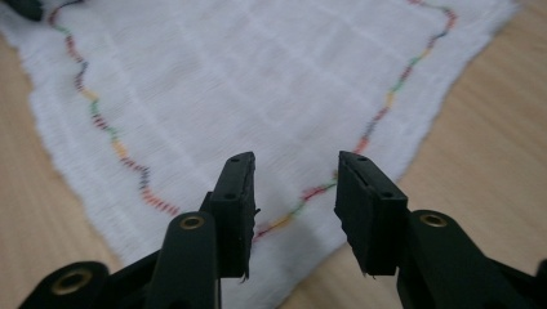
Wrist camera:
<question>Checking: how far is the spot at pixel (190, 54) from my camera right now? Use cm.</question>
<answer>18.5</answer>
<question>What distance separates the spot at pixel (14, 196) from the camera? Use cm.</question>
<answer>13.9</answer>
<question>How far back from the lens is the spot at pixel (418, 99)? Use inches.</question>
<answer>6.9</answer>
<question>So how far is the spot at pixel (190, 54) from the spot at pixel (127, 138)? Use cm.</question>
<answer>7.0</answer>
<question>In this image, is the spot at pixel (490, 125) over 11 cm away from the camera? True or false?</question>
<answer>true</answer>
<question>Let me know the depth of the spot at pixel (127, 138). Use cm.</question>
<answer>15.6</answer>
